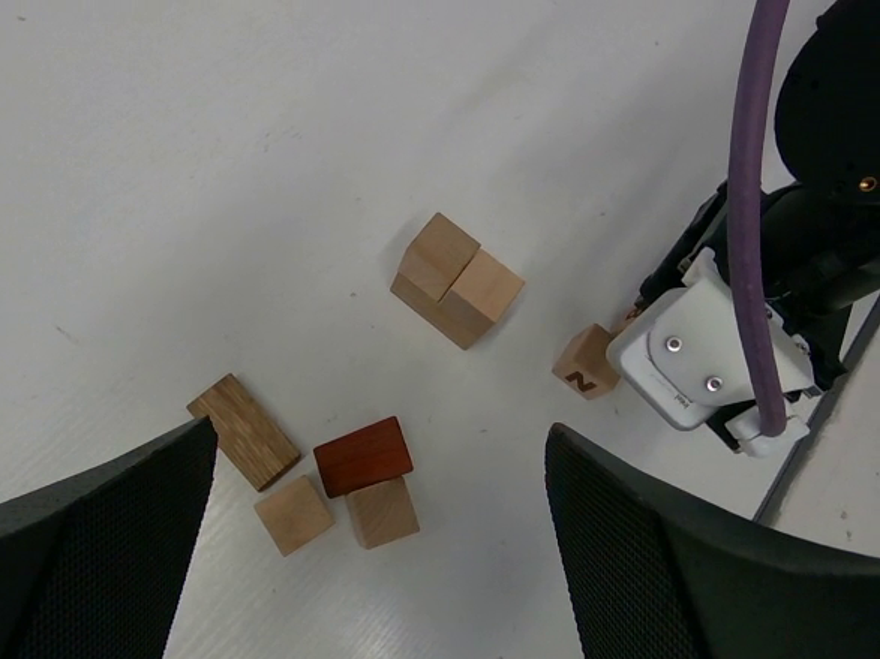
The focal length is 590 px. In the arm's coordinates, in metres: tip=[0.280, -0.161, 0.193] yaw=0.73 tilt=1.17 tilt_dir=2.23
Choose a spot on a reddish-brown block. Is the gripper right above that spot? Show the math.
Reddish-brown block: at (366, 457)
Going straight down, the gripper lands at: (338, 484)
Offset right in the image ≈ 0.013 m
Offset up in the image ≈ 0.013 m
Image right, in the arm's axes = (cos(yaw), sin(yaw)) = (cos(0.73), sin(0.73)) = (0.745, 0.667)
Image up, in the arm's axes = (-sin(yaw), cos(yaw)) = (-0.667, 0.745)
Move = offset right × image right + offset up × image up = 0.013 × (0.745, 0.667) + 0.013 × (-0.667, 0.745) = (0.001, 0.018) m
Goal = tip + move = (0.280, -0.161) + (0.001, 0.018) = (0.281, -0.143) m
Length of the move = √(0.001² + 0.018²) = 0.018 m
Lined up (within 0.02 m)? 0.018 < 0.02, so yes
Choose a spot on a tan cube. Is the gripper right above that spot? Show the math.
Tan cube: at (583, 367)
Going straight down, the gripper lands at: (338, 484)
Offset right in the image ≈ 0.138 m
Offset up in the image ≈ 0.069 m
Image right, in the arm's axes = (cos(yaw), sin(yaw)) = (cos(0.73), sin(0.73)) = (0.745, 0.667)
Image up, in the arm's axes = (-sin(yaw), cos(yaw)) = (-0.667, 0.745)
Move = offset right × image right + offset up × image up = 0.138 × (0.745, 0.667) + 0.069 × (-0.667, 0.745) = (0.057, 0.143) m
Goal = tip + move = (0.280, -0.161) + (0.057, 0.143) = (0.337, -0.018) m
Length of the move = √(0.057² + 0.143²) = 0.154 m
Lined up (within 0.02 m)? 0.154 ≥ 0.02, so no
